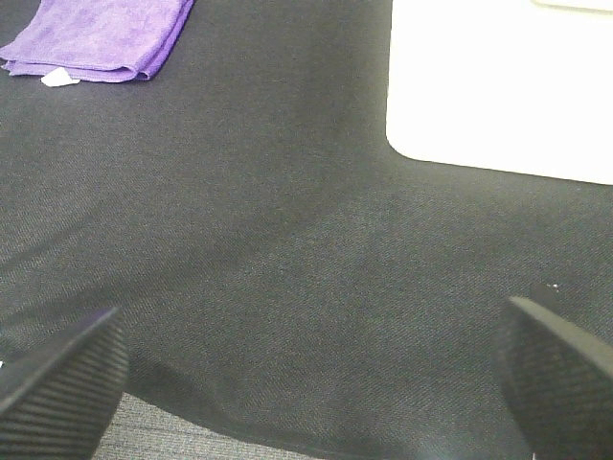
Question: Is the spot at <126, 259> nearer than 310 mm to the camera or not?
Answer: no

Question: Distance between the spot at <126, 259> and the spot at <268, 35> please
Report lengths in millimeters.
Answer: I get 305 mm.

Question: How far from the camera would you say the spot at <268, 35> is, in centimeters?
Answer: Roughly 54.7 cm from the viewpoint.

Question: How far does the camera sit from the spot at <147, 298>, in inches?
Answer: Depth: 14.4 in.

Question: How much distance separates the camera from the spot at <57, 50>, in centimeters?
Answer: Roughly 52.8 cm from the viewpoint.

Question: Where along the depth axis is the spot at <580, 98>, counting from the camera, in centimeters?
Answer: Close to 33.8 cm.

